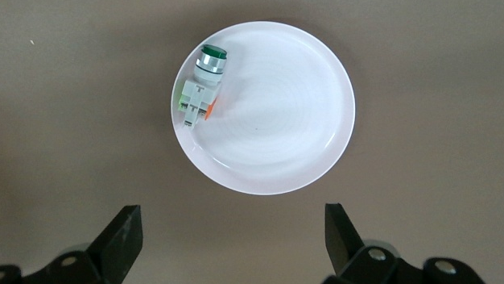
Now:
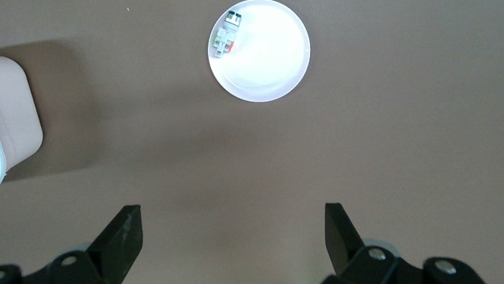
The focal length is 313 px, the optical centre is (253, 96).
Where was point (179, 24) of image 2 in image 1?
[119, 68]
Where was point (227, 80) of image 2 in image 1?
[209, 159]
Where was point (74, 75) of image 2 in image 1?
out of view
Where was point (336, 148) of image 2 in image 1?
hidden
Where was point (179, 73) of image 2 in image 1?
[130, 146]
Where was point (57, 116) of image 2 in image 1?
out of view
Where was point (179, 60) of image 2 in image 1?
[126, 126]
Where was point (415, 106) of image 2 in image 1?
out of view
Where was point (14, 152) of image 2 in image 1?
out of view
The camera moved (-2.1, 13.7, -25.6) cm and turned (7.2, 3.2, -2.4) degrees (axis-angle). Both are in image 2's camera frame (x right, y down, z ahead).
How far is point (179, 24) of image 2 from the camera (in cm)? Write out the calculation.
In image 1: (119, 68)
Lens distortion: small
With the camera's turn undone = (119, 68) rotated by (-7.2, -3.2, 2.4) degrees = (99, 101)
Disparity in x = 99 − 179 = -80 px
Pixels from centre = 99 − 253 = -154 px
Depth = (focal length × move right − pixels from centre × move ahead) ÷ disparity = (313 × (-2.1) − (-154) × (-25.6)) ÷ (-80) = (-657.3 − 3942.4) ÷ (-80) = -4599.7 ÷ (-80) = 57.5 cm
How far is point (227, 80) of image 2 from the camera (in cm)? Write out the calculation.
In image 1: (209, 159)
Lens distortion: small
With the camera's turn undone = (209, 159) rotated by (-7.2, -3.2, 2.4) degrees = (186, 200)
Disparity in y = 200 − 80 = 120 px
Pixels from centre = 200 − 96 = 104 px
Depth = (focal length × move down − pixels from centre × move ahead) ÷ disparity = (313 × 13.7 − 104 × (-25.6)) ÷ 120 = (4288.1 − (-2662.4)) ÷ 120 = 6950.5 ÷ 120 = 57.9 cm
